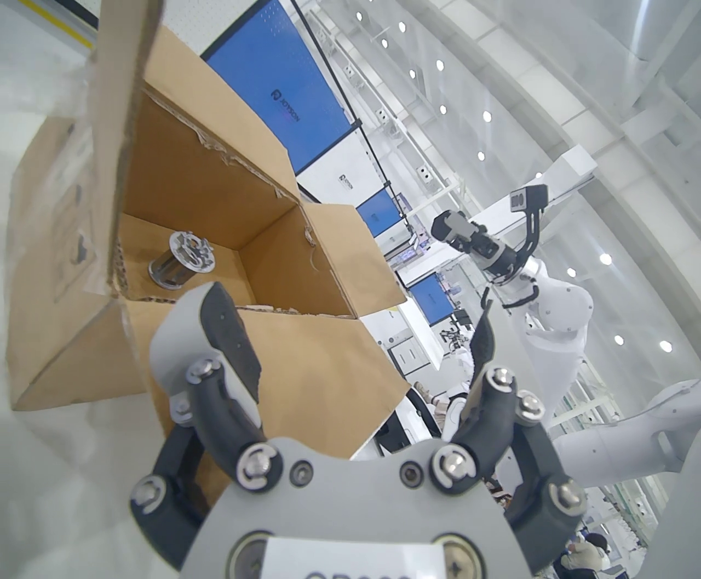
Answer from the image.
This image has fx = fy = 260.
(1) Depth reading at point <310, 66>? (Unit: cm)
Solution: 218 centimetres
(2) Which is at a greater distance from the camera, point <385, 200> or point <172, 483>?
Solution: point <385, 200>
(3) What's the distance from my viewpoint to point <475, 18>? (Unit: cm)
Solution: 418 centimetres
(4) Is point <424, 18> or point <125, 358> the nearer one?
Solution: point <125, 358>
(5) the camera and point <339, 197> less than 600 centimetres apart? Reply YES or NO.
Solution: YES
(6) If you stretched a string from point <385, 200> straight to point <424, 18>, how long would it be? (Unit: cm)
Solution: 385 centimetres
